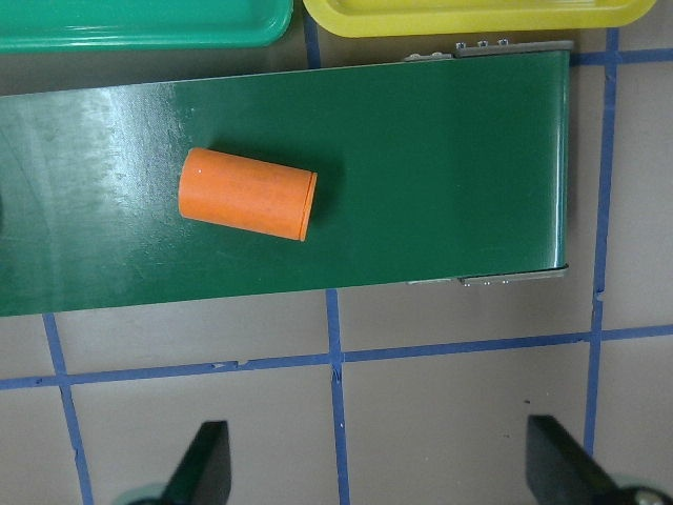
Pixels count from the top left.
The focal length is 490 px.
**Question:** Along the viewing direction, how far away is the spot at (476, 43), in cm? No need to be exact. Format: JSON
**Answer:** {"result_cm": 38}

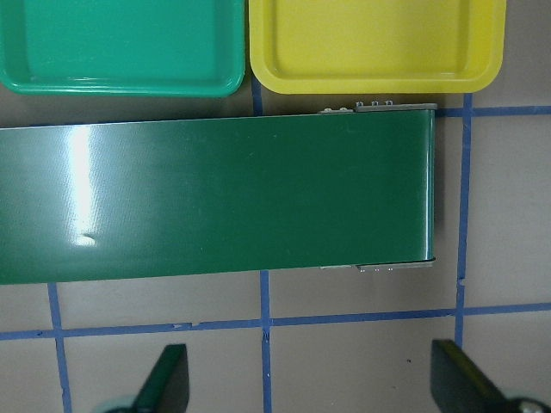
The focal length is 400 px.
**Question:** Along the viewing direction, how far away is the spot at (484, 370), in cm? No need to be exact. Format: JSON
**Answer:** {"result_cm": 51}

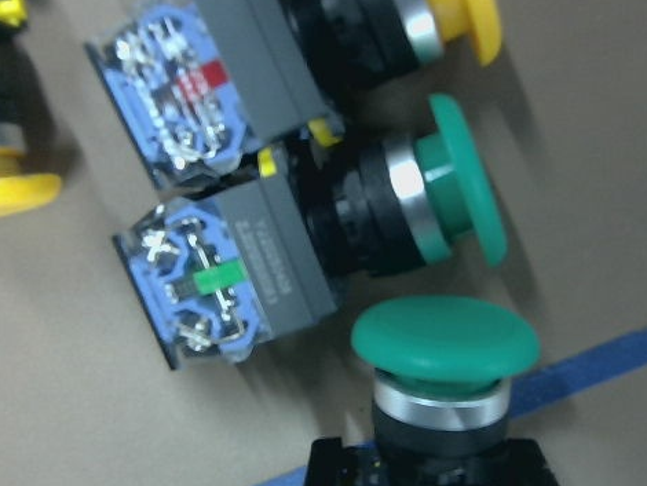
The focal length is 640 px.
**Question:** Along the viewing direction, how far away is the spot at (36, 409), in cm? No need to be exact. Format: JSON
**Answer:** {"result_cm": 18}

